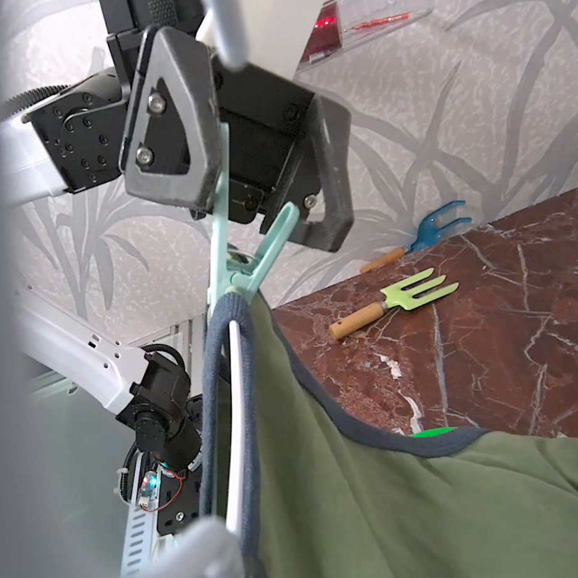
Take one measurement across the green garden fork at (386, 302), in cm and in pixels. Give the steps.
Actual size ≈ 18.9 cm
Opposite edges: (329, 327), (445, 278)
Apparent size = √((445 - 329)² + (327 - 278)²) = 126 px
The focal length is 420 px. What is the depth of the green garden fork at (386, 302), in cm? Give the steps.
Depth = focal length · actual size / apparent size = 420 · 18.9 / 126 = 63.0 cm
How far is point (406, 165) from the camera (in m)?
0.693
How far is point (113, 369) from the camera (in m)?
0.461
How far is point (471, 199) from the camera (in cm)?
72.8
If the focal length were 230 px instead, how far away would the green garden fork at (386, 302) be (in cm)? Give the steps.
Depth = focal length · actual size / apparent size = 230 · 18.9 / 126 = 34.5 cm
